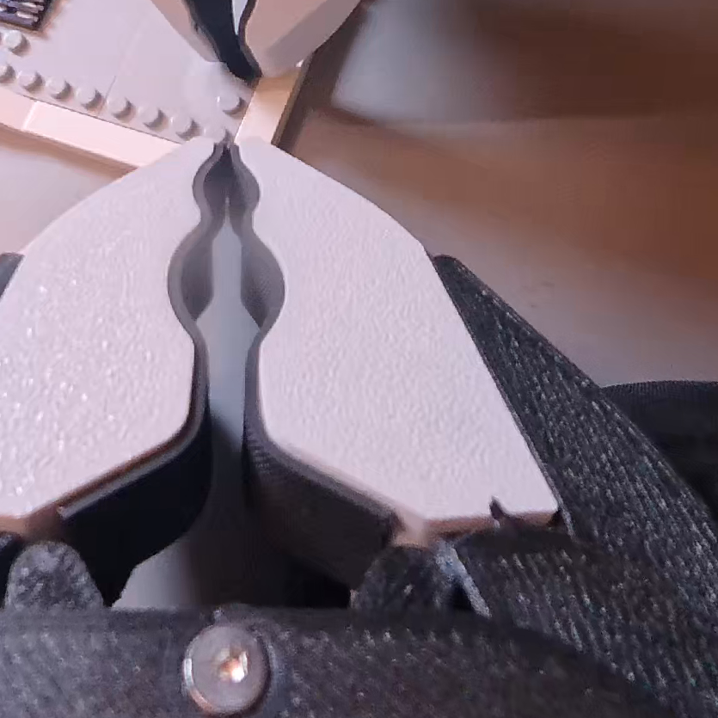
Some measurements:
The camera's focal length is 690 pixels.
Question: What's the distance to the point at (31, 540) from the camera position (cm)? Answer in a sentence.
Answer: The point at (31, 540) is at a depth of 6.3cm.

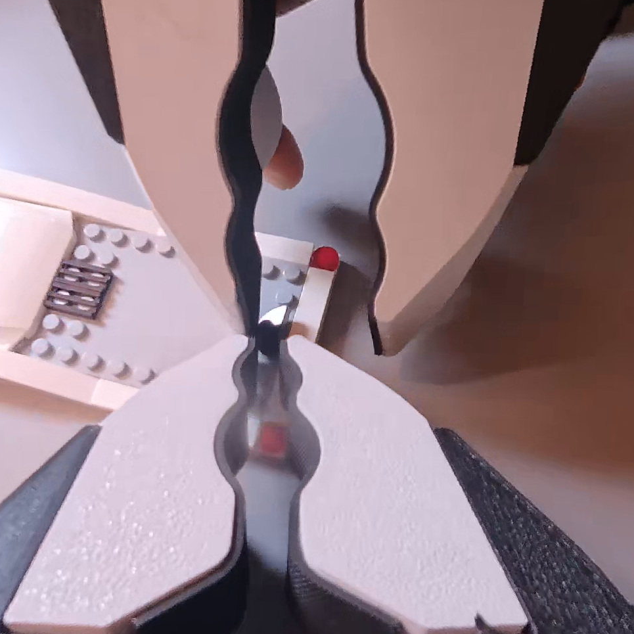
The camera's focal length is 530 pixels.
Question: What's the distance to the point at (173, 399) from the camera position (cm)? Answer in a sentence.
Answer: The point at (173, 399) is at a depth of 9.9cm.

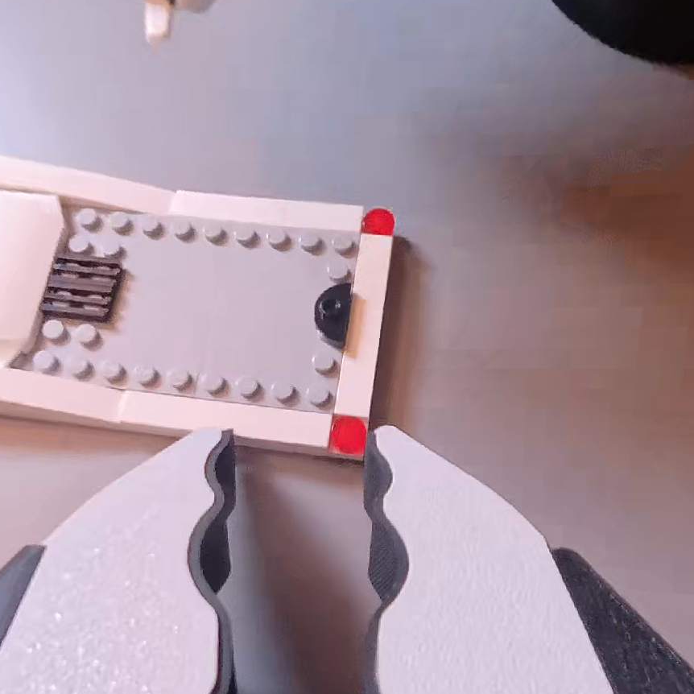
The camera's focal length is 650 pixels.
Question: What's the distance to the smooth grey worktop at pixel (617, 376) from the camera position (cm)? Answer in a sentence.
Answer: The smooth grey worktop at pixel (617, 376) is at a depth of 16.1cm.

